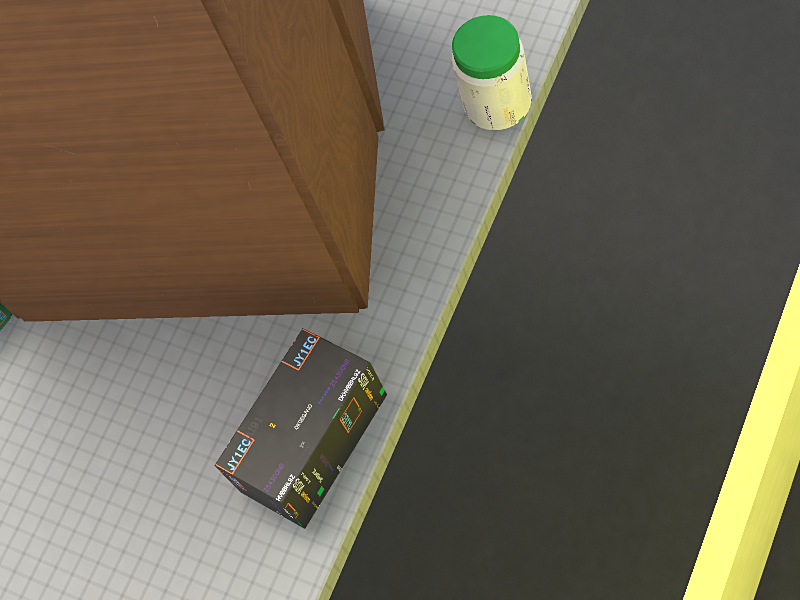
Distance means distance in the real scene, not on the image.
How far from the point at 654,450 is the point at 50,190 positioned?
1.246 metres

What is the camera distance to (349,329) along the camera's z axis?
115.7 centimetres

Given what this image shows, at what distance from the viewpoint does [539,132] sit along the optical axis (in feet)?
7.477

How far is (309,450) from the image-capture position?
1.040m

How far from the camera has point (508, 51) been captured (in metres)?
1.128

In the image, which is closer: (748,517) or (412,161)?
(748,517)

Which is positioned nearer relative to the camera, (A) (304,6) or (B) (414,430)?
(A) (304,6)

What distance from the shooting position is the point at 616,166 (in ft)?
7.310

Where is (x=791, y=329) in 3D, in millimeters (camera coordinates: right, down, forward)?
(247, 19, 872)

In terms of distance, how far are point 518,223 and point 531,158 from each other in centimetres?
12.0

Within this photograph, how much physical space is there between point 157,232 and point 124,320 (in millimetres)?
181

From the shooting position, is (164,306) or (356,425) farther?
(164,306)

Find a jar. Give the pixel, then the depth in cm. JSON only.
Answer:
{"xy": [491, 72], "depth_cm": 112.8}

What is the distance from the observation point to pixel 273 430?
105.2 centimetres

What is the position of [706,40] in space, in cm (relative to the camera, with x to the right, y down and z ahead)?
(50.8, -43.0, 229.5)

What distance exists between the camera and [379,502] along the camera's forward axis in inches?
81.39

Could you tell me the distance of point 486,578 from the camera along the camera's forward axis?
1992 mm

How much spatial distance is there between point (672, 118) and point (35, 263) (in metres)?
1.383
